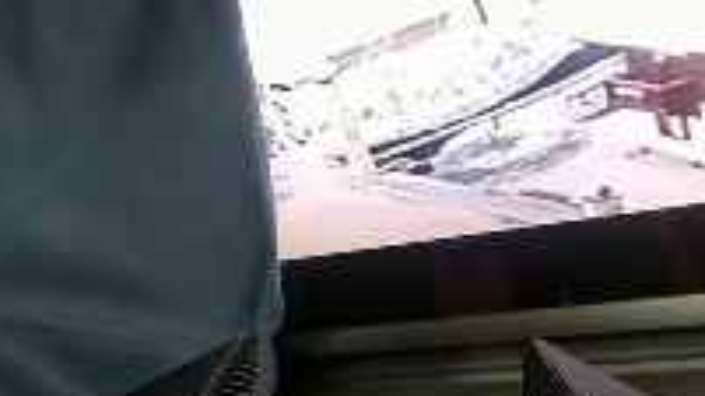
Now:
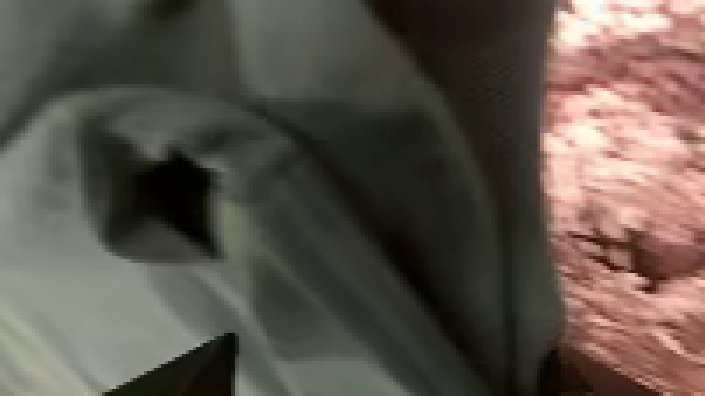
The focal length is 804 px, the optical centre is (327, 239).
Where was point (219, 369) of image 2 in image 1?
on the gripper
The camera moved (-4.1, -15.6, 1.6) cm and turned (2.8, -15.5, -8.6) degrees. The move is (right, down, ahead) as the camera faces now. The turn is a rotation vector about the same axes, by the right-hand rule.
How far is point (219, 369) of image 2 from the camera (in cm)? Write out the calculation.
Match in image 1: it moves with the camera, so can't triangulate
Estimated depth: about 15.2 cm
